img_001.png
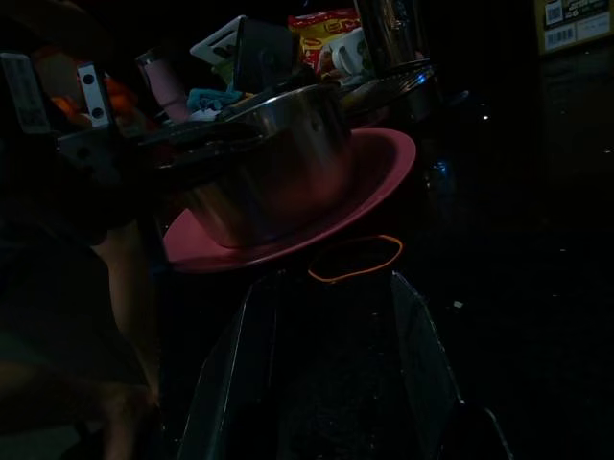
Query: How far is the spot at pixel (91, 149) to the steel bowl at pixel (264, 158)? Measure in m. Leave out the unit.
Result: 0.097
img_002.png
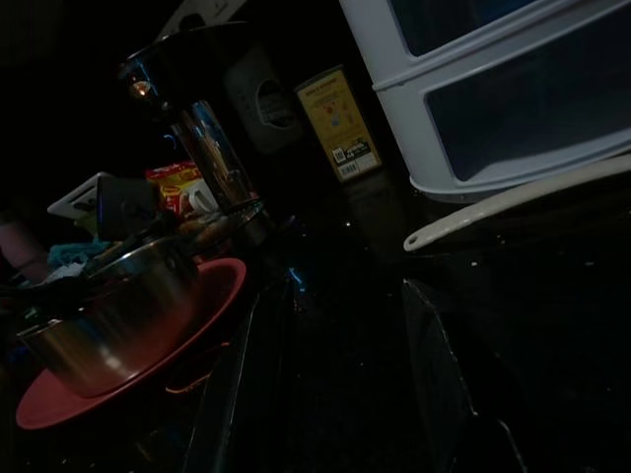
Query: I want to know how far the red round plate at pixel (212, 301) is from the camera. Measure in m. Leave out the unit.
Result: 0.379
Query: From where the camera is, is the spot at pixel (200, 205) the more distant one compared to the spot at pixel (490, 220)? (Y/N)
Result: Y
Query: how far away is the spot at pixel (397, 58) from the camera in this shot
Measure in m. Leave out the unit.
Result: 0.323
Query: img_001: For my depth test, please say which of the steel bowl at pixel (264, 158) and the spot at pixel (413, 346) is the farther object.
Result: steel bowl at pixel (264, 158)
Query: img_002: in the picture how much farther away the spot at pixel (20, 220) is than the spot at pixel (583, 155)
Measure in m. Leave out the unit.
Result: 0.650
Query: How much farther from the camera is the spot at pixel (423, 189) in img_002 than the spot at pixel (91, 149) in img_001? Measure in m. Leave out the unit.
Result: 0.173
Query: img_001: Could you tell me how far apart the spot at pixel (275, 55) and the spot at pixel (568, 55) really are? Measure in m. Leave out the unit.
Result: 0.484
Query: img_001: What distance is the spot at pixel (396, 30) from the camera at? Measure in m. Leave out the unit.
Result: 0.422
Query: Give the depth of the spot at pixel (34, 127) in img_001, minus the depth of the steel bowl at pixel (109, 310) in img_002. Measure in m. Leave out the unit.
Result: -0.106
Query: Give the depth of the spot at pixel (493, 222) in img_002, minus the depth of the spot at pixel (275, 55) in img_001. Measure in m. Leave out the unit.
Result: -0.436
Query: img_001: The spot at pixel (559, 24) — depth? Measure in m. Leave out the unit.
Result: 0.403
